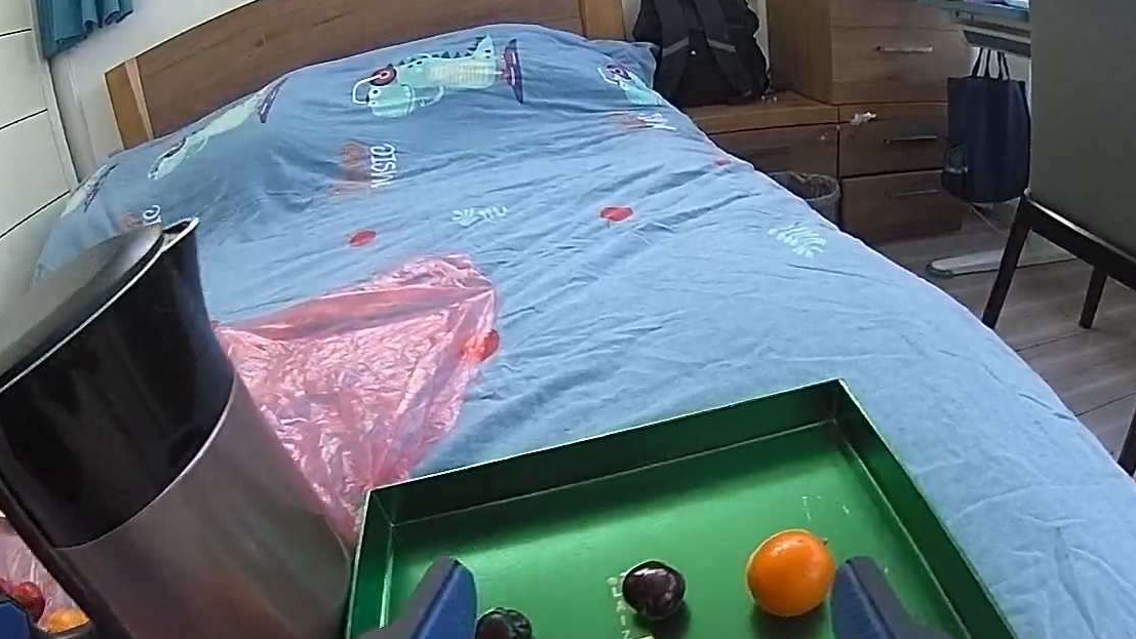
Edge to edge, how wide is the orange at (787, 571)?
Approximately 4.1 centimeters
Would you say the blue bedspread at (657, 275) or the orange at (787, 571) is farther from the camera?
The blue bedspread
how far apart the orange at (787, 571) and the wooden dresser at (856, 48)
Approximately 157.6 centimeters
